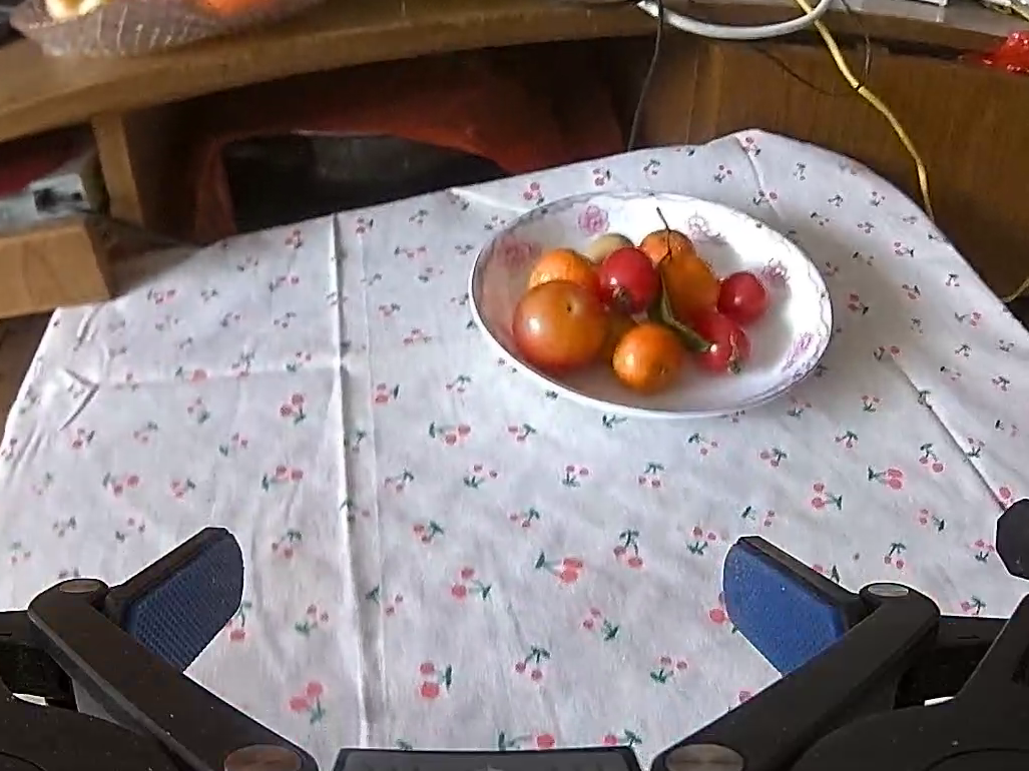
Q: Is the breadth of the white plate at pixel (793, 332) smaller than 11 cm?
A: No.
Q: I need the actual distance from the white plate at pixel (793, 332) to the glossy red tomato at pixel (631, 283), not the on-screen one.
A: 9.2 cm.
